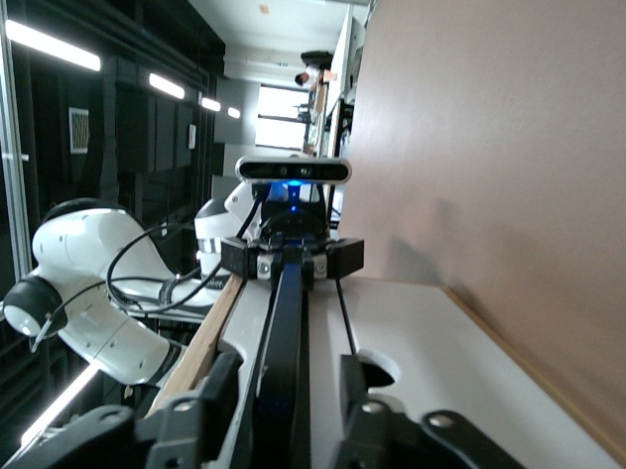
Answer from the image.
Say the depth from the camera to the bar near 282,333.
16.3 centimetres

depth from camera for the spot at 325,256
31.6 centimetres

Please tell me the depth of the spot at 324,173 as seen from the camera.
36.2 centimetres

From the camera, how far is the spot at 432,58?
52.4 centimetres

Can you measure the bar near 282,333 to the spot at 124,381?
70.7 centimetres

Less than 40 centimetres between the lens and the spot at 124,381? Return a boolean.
false

